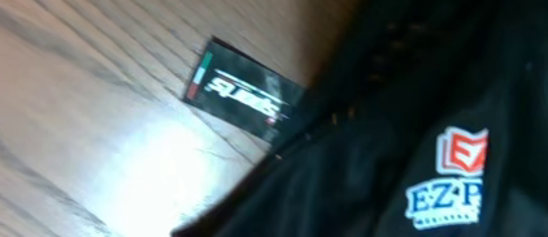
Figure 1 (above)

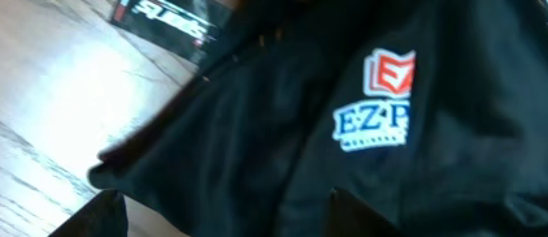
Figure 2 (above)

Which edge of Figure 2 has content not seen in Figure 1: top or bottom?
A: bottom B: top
A: bottom
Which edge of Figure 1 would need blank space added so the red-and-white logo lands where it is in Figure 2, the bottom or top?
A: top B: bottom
B: bottom
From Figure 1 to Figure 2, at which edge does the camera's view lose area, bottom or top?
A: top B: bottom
A: top
